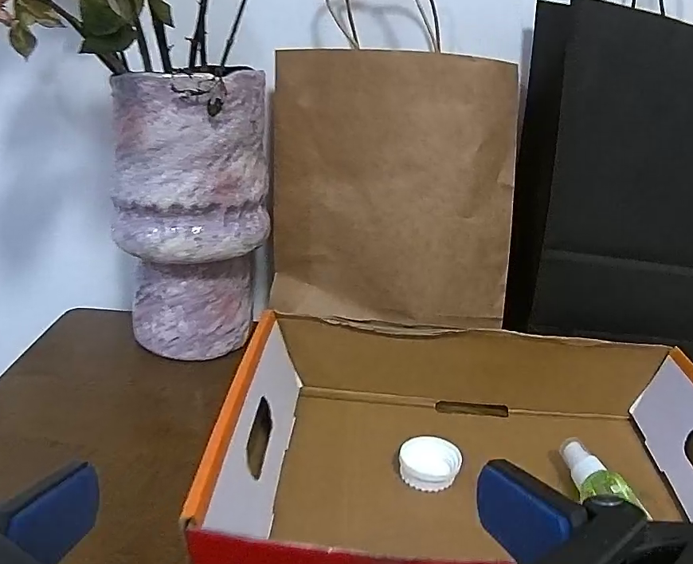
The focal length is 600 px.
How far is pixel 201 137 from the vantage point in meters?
0.421

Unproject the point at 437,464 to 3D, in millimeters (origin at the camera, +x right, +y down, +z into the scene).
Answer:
(61, 117, 370)

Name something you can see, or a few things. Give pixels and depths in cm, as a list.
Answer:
- white bottle cap [430, 463]: 37.1 cm
- small green spray bottle [600, 479]: 34.3 cm
- black paper bag [663, 186]: 42.9 cm
- open cardboard box [452, 369]: 45.2 cm
- brown paper bag [393, 186]: 48.7 cm

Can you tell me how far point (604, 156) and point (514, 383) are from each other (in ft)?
0.627

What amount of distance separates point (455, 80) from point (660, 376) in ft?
0.960

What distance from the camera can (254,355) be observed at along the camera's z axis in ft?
1.220

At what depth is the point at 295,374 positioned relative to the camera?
1.495 ft

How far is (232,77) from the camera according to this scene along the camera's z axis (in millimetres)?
419

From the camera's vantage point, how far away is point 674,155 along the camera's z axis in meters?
0.421

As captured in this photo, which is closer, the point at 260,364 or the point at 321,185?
the point at 260,364

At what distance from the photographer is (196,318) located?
1.595 feet

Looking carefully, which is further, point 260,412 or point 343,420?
point 343,420

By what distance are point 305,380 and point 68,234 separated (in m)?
0.318

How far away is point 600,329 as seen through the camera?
470 millimetres

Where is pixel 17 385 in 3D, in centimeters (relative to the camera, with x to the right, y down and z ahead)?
(-27.1, 8.4, 43.3)

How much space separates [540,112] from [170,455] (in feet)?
1.286

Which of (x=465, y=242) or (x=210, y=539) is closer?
(x=210, y=539)

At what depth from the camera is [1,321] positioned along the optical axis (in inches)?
24.62
